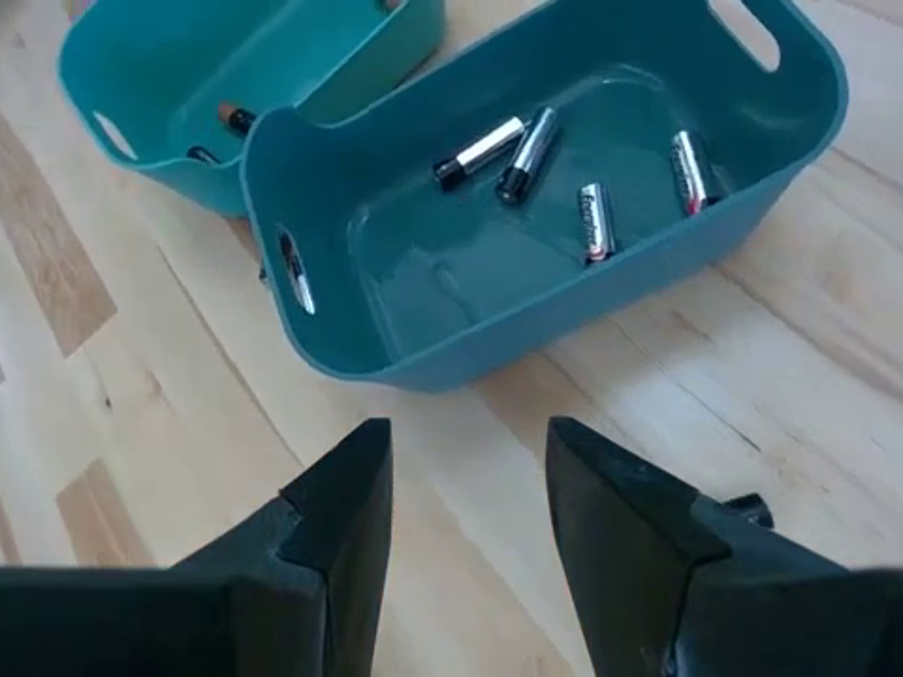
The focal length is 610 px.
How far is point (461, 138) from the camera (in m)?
0.31
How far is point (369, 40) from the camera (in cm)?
30.1
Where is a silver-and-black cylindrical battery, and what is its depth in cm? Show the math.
Location: (450, 170)
Edge pixels: (439, 179), (524, 127)
Apparent span = √((524 - 439)² + (179 - 127)²) = 100 px
Actual span ≈ 4.8 cm
Depth = focal length × actual span / apparent span = 610 × 4.8 / 100 = 29.3 cm
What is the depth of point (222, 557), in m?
0.06
